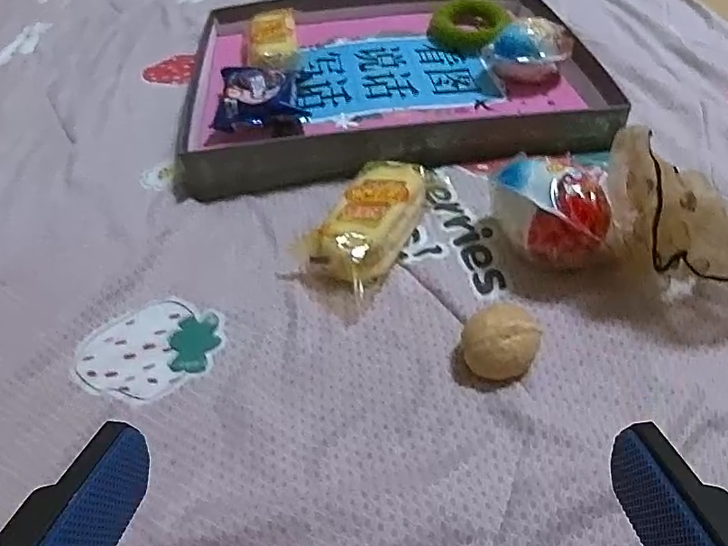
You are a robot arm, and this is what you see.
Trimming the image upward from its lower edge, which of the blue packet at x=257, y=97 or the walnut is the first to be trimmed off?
the walnut

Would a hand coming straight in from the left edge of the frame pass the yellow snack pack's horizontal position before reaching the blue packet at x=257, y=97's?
no

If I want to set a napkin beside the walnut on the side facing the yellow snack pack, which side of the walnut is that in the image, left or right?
left

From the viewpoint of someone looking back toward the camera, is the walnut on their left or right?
left

